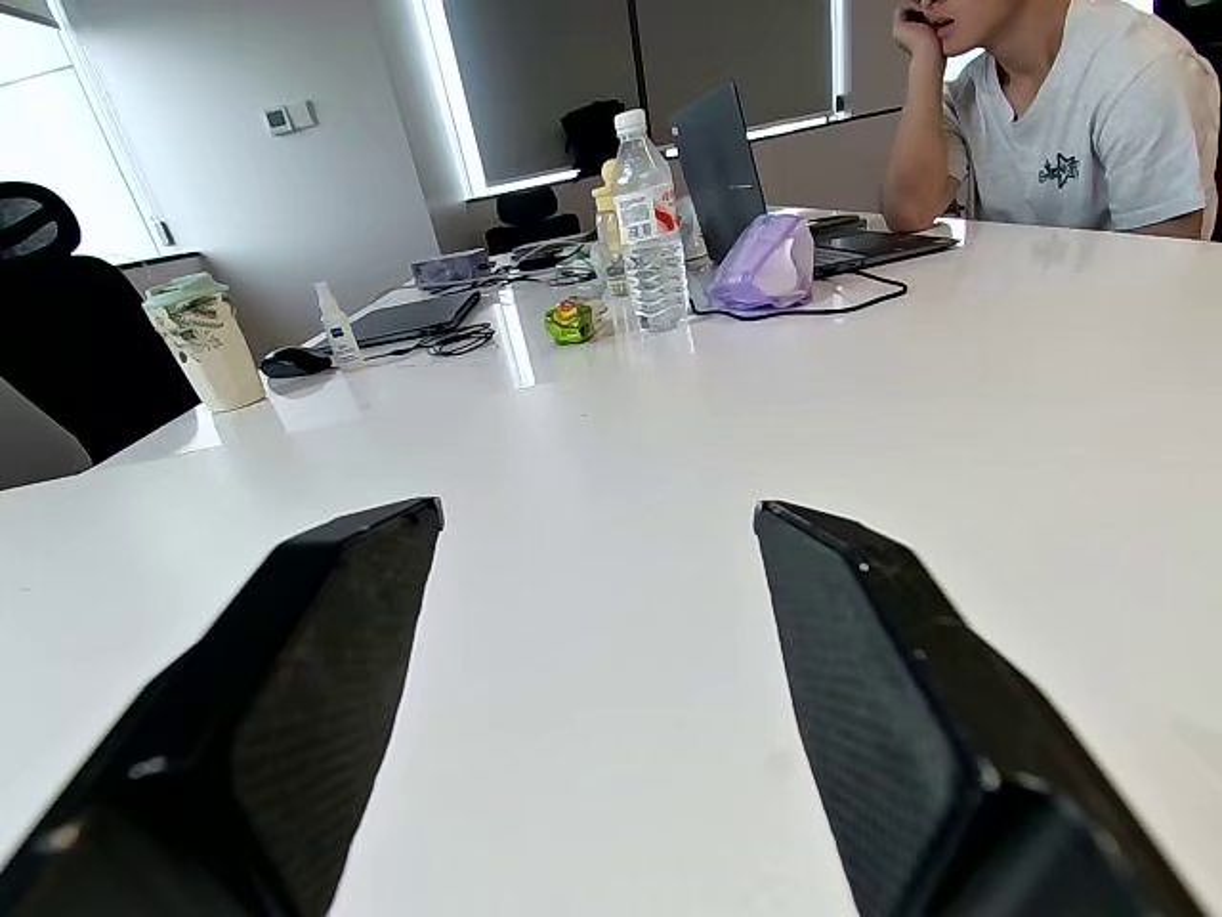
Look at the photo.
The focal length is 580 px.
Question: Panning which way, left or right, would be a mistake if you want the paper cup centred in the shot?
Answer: right

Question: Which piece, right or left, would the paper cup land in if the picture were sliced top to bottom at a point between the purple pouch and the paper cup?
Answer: left

